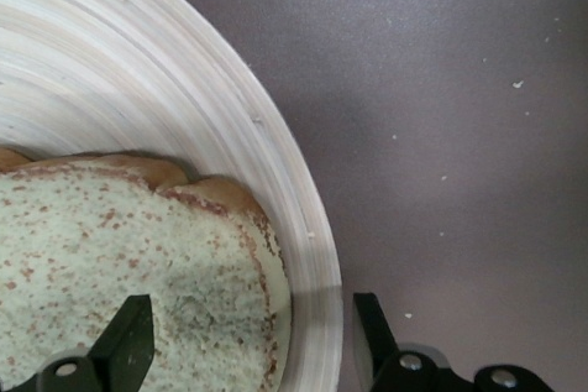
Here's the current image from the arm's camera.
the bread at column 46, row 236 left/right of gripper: Left.
